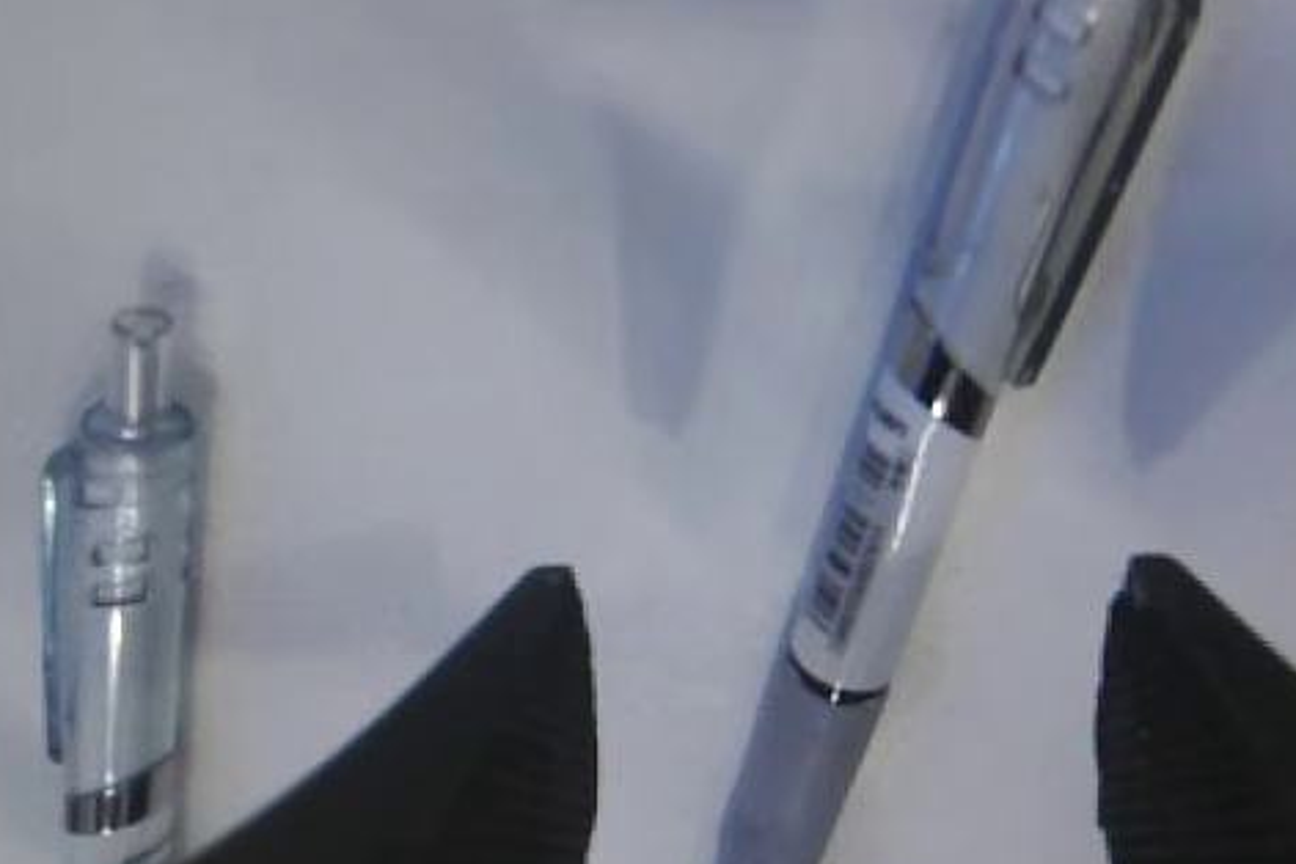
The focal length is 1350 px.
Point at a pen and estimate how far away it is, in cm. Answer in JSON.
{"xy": [119, 485], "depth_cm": 13.8}
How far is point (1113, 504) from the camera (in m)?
0.140
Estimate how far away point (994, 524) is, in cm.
14.2
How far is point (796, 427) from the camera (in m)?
0.139
